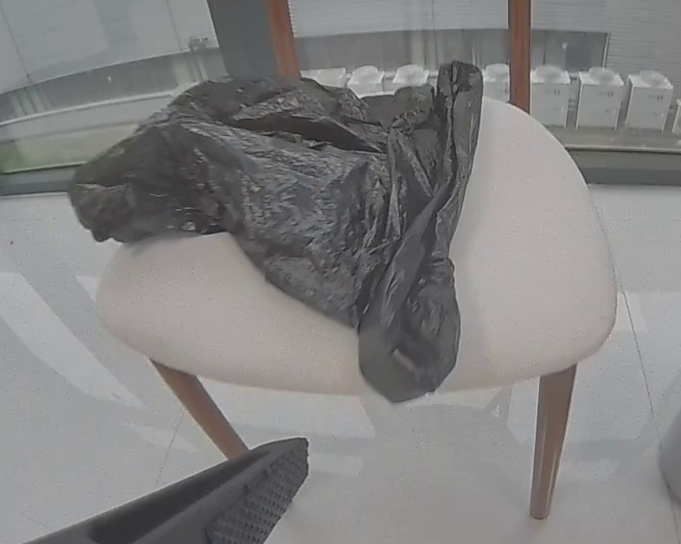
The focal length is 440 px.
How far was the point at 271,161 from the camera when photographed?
0.28 meters

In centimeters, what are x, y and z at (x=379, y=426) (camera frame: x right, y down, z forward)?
(5.2, 24.2, 68.1)

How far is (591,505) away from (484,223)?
1.562 feet

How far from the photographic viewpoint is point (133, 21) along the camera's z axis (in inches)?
41.35

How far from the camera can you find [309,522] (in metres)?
0.60

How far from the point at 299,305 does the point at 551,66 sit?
2.992 ft

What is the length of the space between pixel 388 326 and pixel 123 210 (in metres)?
0.23

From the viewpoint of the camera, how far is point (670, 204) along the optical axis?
838 millimetres

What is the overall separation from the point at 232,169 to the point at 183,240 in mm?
86

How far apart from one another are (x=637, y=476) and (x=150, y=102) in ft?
4.70

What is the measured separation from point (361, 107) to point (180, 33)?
2.971 ft

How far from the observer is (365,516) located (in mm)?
588

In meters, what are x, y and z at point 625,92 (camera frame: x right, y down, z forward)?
(0.658, -0.438, 0.837)

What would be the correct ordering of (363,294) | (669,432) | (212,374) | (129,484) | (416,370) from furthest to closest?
(129,484) → (669,432) → (212,374) → (363,294) → (416,370)

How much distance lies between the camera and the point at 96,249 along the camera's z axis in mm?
1220

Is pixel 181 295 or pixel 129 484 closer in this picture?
pixel 181 295

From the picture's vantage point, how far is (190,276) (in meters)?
0.32

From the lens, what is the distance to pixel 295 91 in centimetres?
35.7

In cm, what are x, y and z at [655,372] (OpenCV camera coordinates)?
(50.7, 18.3, 59.1)

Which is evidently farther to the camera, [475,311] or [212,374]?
[212,374]

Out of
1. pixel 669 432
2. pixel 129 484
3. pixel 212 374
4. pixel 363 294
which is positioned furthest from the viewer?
pixel 129 484

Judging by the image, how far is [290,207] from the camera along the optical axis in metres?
0.27

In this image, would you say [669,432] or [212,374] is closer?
[212,374]
